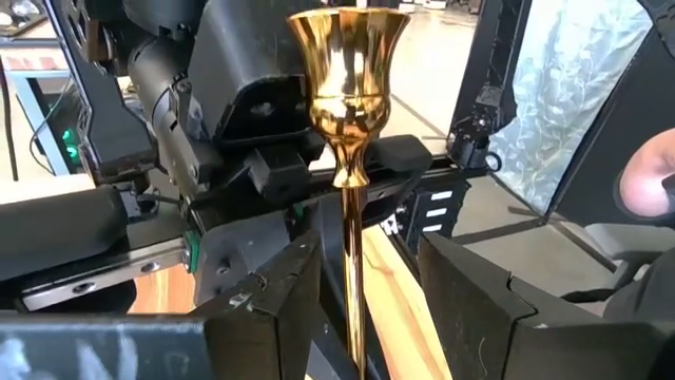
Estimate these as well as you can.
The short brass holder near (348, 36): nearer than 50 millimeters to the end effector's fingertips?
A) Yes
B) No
B
